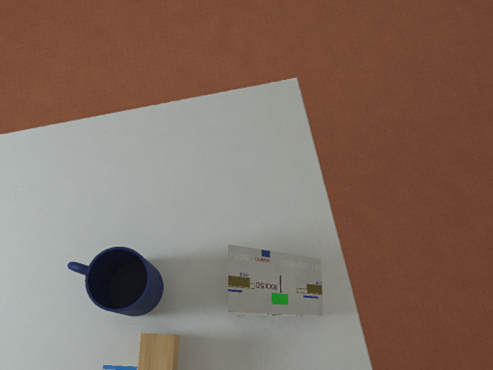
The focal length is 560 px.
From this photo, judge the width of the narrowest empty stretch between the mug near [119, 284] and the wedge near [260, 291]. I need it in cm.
9
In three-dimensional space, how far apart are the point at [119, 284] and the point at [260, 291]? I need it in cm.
20
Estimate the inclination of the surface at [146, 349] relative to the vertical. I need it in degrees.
90
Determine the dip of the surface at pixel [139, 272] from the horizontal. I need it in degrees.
0
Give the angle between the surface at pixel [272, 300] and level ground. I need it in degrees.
44
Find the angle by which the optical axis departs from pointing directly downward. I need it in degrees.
16
